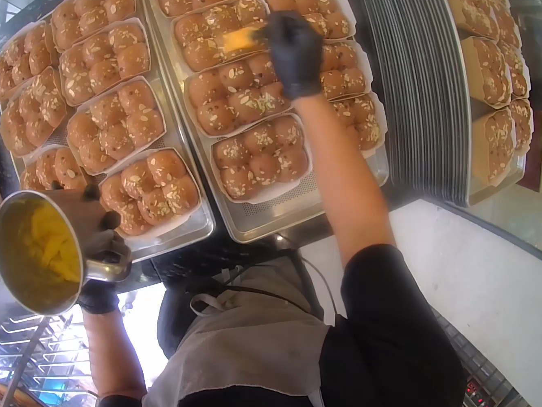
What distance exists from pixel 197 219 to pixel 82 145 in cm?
27.2

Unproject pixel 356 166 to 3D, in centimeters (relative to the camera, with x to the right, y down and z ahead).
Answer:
(11.6, -5.0, 32.2)

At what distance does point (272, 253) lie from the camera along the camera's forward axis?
0.572m

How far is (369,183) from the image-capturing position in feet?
1.067

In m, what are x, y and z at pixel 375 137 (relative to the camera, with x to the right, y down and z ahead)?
(0.226, -0.140, 0.489)

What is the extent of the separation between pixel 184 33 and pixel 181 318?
51.7 cm

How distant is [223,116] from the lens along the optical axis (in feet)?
1.302

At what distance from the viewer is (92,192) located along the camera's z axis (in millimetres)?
233

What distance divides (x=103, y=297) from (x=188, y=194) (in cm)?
22.4

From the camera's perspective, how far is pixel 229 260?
1.767 ft

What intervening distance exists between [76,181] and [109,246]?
240 millimetres

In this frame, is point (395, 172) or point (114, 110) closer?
point (114, 110)

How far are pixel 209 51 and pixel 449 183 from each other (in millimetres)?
502

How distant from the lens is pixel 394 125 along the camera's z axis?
1.636 ft

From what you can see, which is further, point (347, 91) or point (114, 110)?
point (347, 91)

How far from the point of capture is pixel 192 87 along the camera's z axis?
0.378 metres

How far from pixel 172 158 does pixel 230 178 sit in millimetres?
109

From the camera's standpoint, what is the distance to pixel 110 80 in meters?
0.323

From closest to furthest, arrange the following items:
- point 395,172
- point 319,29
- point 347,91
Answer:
point 319,29 < point 347,91 < point 395,172

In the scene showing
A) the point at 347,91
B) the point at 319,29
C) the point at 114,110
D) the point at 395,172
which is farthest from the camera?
the point at 395,172

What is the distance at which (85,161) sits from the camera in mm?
348

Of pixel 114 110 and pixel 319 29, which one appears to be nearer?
pixel 114 110

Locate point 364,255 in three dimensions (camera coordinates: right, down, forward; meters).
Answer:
(0.121, 0.066, 0.302)
